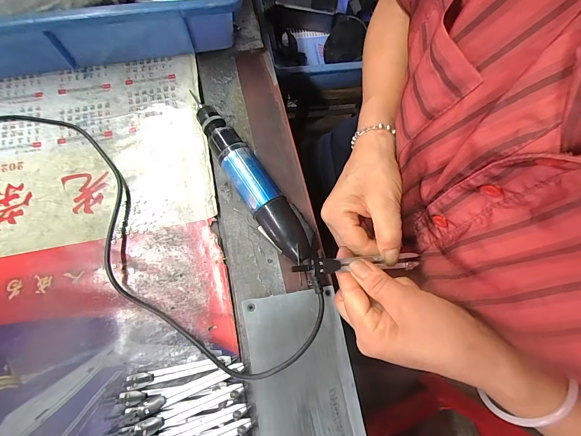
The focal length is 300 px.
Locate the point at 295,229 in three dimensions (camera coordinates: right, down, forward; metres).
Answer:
(0.005, 0.011, 0.300)

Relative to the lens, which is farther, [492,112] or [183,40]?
[183,40]

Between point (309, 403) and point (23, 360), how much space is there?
0.273 metres

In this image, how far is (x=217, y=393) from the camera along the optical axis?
279 millimetres

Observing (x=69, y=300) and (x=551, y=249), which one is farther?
(x=69, y=300)

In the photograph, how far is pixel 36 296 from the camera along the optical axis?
0.303 m

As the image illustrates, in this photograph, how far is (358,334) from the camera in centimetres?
23.9

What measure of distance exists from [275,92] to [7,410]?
42.6 centimetres

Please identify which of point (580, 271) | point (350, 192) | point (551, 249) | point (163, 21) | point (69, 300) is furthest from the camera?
point (163, 21)

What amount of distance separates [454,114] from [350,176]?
0.091 m

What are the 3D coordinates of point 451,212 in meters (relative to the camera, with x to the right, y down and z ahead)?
(0.128, -0.005, 0.241)

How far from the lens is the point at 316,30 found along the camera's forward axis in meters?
0.647

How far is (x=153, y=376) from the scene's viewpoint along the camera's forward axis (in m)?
0.285

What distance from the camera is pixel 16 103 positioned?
371mm

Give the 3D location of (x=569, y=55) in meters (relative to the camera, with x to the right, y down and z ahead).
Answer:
(0.133, -0.077, 0.144)

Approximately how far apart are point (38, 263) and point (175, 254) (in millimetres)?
138

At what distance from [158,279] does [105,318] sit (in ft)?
0.200

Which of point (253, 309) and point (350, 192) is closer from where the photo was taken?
point (350, 192)

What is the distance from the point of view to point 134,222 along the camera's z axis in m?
0.333

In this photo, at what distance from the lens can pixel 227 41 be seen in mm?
394

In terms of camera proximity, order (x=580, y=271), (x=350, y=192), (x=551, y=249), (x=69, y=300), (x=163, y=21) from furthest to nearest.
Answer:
(x=163, y=21)
(x=69, y=300)
(x=350, y=192)
(x=551, y=249)
(x=580, y=271)

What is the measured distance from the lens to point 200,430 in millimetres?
266

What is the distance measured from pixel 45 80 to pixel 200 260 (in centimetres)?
30.9
